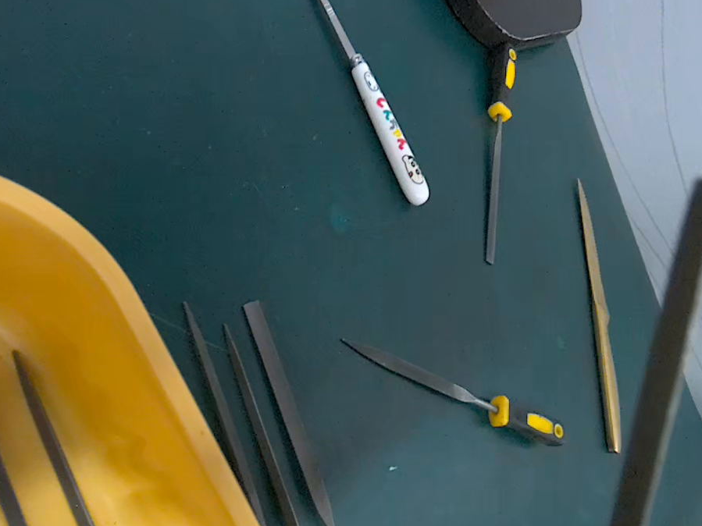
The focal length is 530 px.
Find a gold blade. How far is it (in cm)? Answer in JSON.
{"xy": [589, 241], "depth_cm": 43.7}
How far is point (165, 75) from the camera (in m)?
0.229
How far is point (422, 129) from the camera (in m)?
0.333
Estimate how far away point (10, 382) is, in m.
0.165
